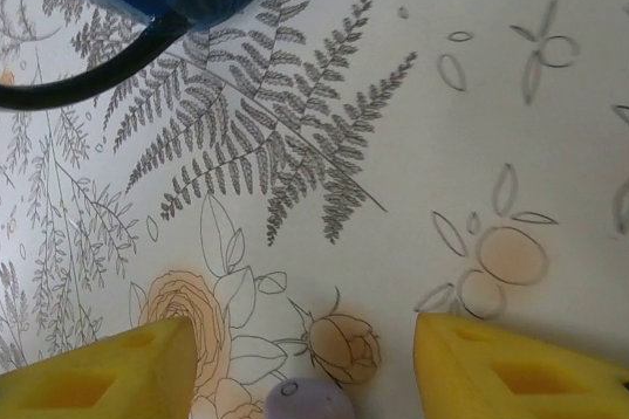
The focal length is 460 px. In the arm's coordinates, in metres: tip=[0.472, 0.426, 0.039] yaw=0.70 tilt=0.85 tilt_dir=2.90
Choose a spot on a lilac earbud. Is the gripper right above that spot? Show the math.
Lilac earbud: at (310, 411)
Where the gripper would land: (349, 325)
Gap right in the picture ≈ -0.004 m
Gap up in the picture ≈ -0.017 m
Picture right, in the arm's axes = (cos(yaw), sin(yaw)) = (cos(0.70), sin(0.70)) = (0.765, 0.644)
Picture up, in the arm's axes = (-sin(yaw), cos(yaw)) = (-0.644, 0.765)
Move = gap right · picture right + gap up · picture up = -0.004 · (0.765, 0.644) + (-0.017) · (-0.644, 0.765) = (0.008, -0.016) m
Target = tip + move = (0.472, 0.426) + (0.008, -0.016) = (0.480, 0.410) m
Length of the move = √(0.008² + (-0.016)²) = 0.018 m
Lined up (within 0.02 m)? 0.018 < 0.02, so yes
